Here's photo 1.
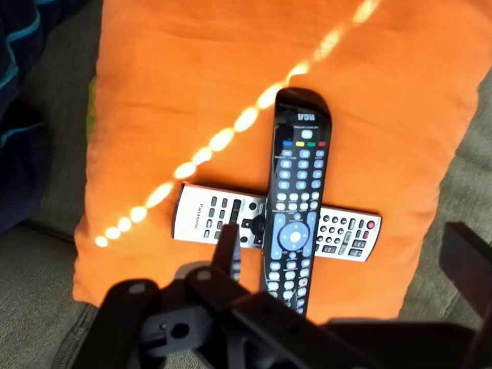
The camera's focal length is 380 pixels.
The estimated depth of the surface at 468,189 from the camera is 20.9 in.
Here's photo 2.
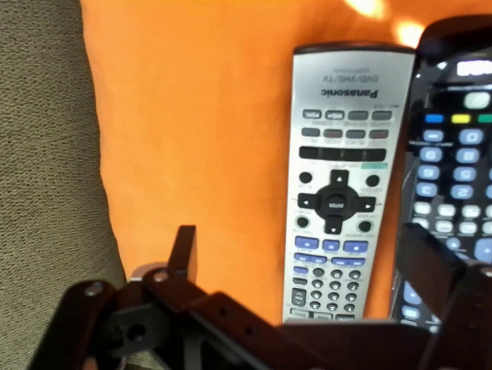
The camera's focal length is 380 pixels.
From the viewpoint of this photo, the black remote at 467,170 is 6.7 in away.
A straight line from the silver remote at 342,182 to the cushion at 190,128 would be 3.3 in long.
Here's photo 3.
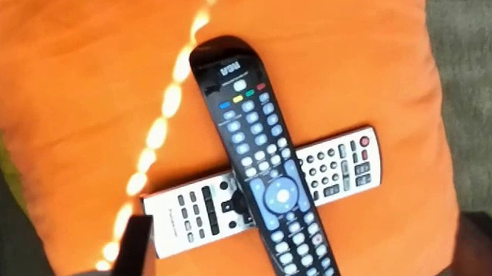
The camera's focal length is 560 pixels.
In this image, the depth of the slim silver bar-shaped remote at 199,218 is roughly 16.0 in.
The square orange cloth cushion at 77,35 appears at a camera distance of 15.0 in.
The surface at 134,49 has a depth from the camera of 15.1 in.
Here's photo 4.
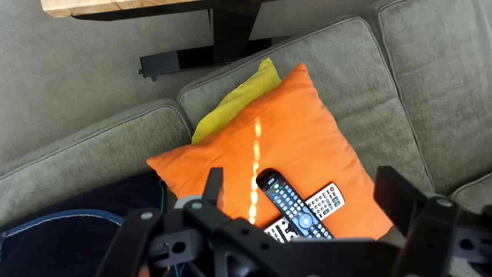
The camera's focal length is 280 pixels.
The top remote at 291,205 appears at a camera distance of 19.4 in.
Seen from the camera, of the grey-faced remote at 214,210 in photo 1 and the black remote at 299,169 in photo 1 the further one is the grey-faced remote.
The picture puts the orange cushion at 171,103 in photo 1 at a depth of 12.0 in.
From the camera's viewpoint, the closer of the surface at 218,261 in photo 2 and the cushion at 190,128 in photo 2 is the cushion at 190,128 in photo 2.
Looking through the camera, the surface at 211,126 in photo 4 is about 24.4 in away.
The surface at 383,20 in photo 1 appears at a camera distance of 11.4 in.
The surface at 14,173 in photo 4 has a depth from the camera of 26.3 in.
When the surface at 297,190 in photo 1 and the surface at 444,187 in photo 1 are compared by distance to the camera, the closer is the surface at 297,190 in photo 1.
